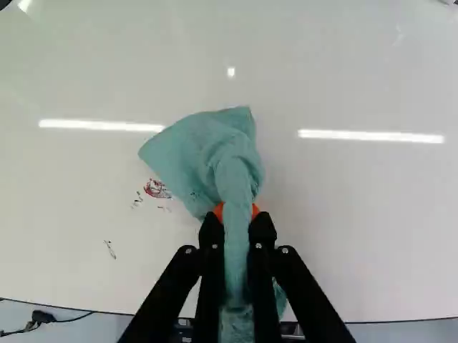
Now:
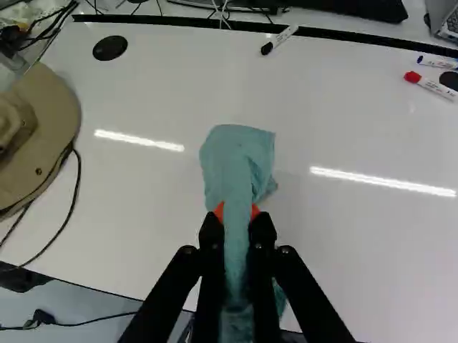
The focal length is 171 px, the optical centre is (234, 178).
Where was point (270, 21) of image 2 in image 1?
out of view
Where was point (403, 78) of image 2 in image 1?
out of view
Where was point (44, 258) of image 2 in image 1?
out of view
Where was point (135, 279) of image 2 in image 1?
[48, 286]
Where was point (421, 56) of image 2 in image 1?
out of view
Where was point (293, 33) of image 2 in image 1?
out of view
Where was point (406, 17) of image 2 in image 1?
out of view
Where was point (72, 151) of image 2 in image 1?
out of view
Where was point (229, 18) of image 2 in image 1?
out of view
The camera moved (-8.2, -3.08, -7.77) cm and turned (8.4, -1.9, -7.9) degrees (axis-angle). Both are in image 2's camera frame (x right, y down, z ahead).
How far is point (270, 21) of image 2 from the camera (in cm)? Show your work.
Same point in image 1: out of view, so can't triangulate
Depth by eye ≈ 42.0 cm
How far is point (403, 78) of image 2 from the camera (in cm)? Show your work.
Same point in image 1: out of view, so can't triangulate
Depth by eye ≈ 36.3 cm
